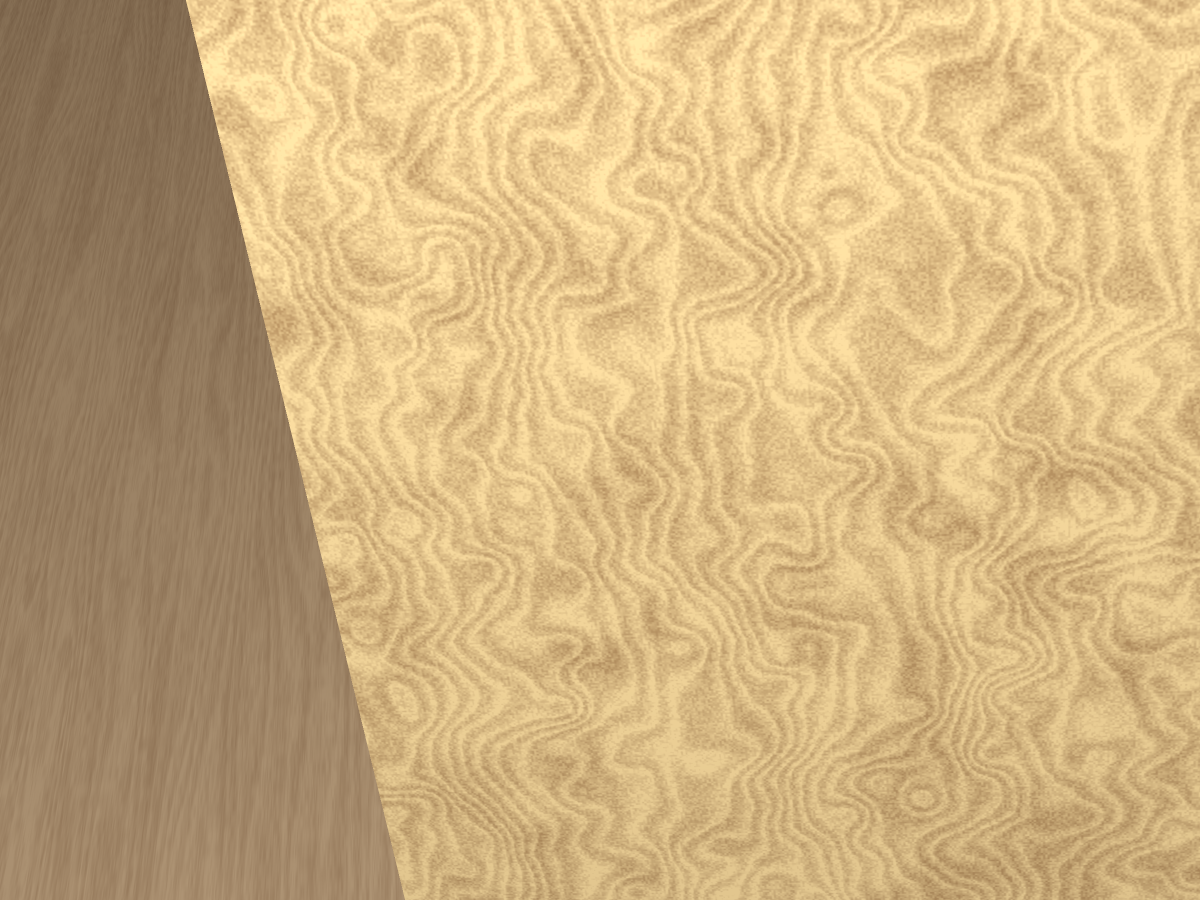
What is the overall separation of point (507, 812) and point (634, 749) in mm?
27

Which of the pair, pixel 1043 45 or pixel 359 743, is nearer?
pixel 1043 45

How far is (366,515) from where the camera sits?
0.338m

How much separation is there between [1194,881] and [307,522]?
1.949 feet

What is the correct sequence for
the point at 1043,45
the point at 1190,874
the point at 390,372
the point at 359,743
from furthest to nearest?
the point at 359,743, the point at 1190,874, the point at 390,372, the point at 1043,45

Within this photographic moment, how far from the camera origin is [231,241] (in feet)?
3.679

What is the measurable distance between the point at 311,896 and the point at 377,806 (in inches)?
1.75

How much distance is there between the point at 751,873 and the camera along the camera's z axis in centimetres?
37.5

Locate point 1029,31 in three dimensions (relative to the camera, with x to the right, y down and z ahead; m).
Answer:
(0.054, -0.053, 0.281)

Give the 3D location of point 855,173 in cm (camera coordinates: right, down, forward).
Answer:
(3.4, -3.7, 29.5)

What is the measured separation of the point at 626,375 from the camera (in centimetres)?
31.8

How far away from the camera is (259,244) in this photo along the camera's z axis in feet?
1.021

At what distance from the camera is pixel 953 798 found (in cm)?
36.0

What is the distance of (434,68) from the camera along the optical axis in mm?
293

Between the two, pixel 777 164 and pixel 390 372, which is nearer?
pixel 777 164

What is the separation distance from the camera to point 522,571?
0.341 meters

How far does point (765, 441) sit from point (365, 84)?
78mm

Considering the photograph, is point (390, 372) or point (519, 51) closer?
point (519, 51)

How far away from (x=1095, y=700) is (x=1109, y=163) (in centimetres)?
9.4

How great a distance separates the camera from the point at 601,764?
0.363 meters

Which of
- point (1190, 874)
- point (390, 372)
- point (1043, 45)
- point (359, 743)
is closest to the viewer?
point (1043, 45)

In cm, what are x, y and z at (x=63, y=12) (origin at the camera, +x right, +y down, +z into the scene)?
(-33.6, -27.4, 139.2)

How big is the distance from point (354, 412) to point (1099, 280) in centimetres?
10.8
